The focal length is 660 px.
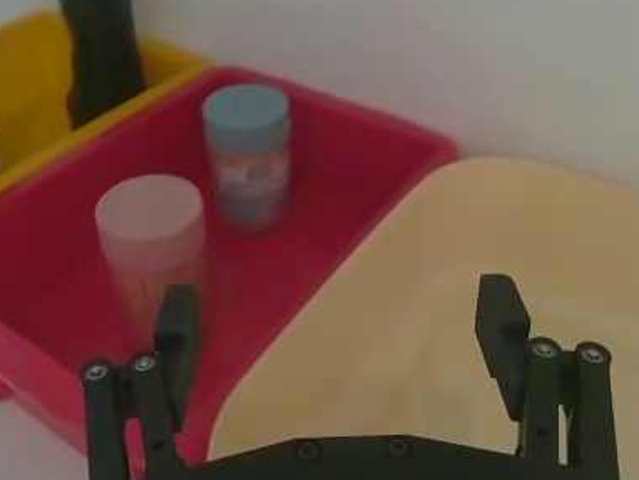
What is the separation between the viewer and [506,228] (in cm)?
36.5

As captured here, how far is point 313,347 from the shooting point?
0.907ft

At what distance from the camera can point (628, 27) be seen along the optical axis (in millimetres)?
298

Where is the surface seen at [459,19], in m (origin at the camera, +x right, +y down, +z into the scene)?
(0.074, -0.118, 0.341)

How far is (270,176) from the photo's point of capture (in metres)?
0.38

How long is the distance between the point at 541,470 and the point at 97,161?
31.0cm

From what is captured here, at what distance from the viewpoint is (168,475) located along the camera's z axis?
0.12m

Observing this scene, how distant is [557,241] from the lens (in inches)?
14.01

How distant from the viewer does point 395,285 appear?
1.109 feet

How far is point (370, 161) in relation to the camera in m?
0.40

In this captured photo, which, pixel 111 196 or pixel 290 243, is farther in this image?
pixel 290 243

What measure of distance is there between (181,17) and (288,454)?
39.5 cm

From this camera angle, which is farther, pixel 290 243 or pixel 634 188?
pixel 290 243

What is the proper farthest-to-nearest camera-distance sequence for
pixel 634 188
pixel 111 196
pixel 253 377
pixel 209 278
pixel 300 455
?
pixel 209 278 > pixel 634 188 > pixel 111 196 > pixel 253 377 > pixel 300 455

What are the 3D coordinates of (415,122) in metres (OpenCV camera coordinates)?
(0.058, -0.071, 0.395)

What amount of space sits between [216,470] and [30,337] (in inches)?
10.64

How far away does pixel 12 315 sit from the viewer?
1.171 feet

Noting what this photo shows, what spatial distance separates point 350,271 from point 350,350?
0.05 meters

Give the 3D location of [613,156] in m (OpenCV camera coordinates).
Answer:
(0.153, -0.044, 0.340)

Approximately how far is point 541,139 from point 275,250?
165 mm

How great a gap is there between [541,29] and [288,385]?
0.692 feet

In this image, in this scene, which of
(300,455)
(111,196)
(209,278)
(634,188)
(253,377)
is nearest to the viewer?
(300,455)
